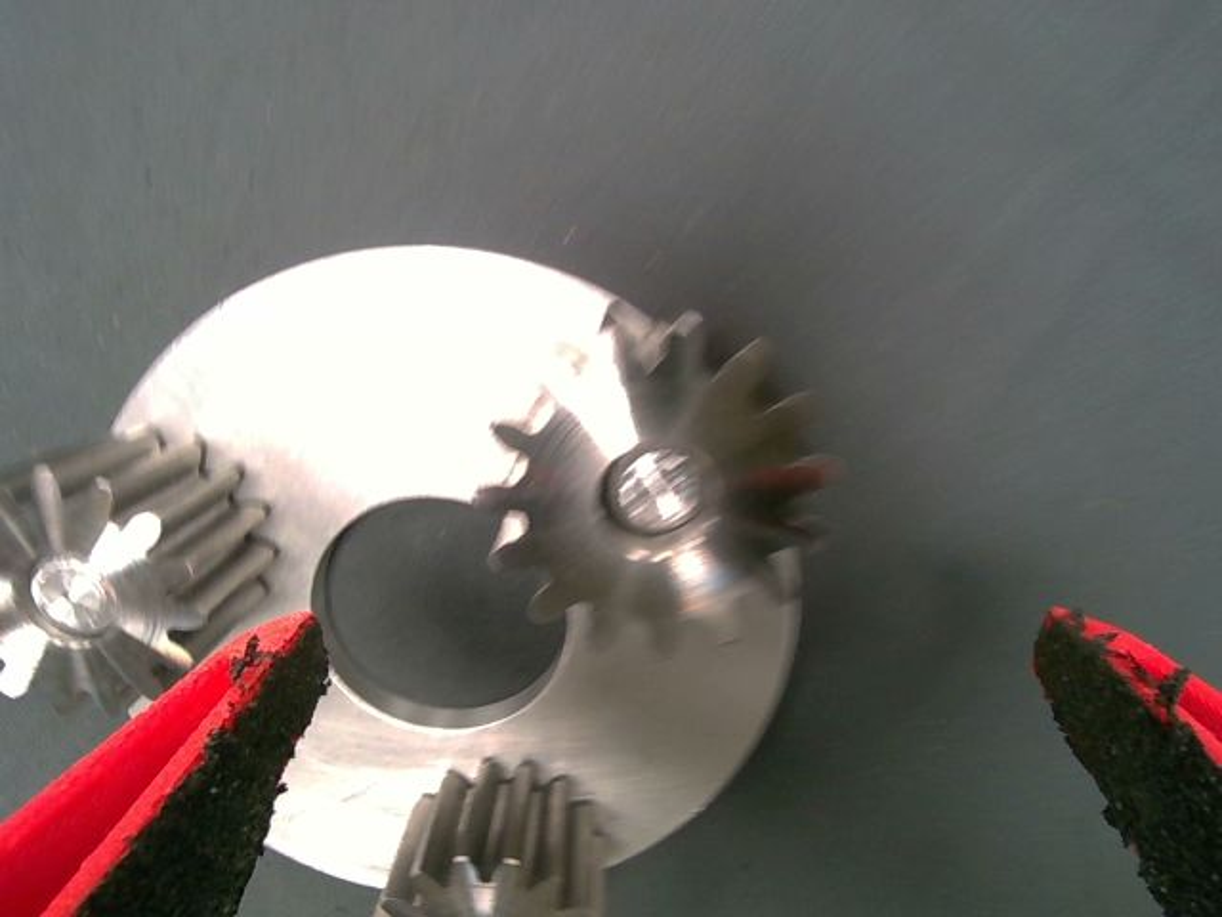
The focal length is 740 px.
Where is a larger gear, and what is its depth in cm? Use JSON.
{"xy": [659, 488], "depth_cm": 10.2}
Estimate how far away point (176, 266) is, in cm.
12.5
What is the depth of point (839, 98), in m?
0.119
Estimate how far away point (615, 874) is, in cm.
16.7
